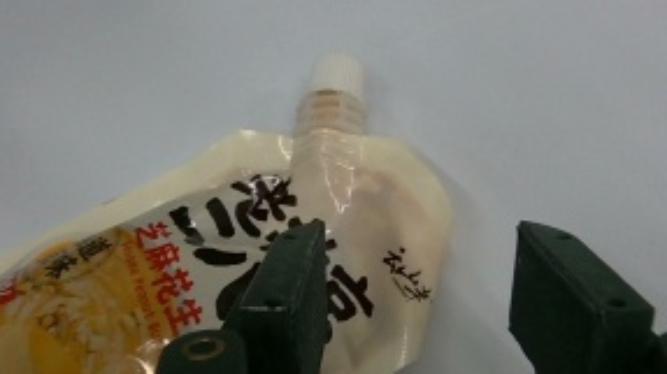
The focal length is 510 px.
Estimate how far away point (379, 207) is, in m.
0.14
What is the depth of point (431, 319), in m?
0.14
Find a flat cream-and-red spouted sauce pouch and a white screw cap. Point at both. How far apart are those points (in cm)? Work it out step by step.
Flat cream-and-red spouted sauce pouch: at (140, 298), depth: about 11.9 cm
White screw cap: at (338, 77), depth: about 15.9 cm
Offset in the image plane: about 7.8 cm
Depth offset = 15.9 - 11.9 = 4.0 cm
Total distance = sqrt(offset in the image plane^2 + depth offset^2) = sqrt(7.8^2 + 4.0^2) = 8.8 cm
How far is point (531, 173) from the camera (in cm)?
15.8
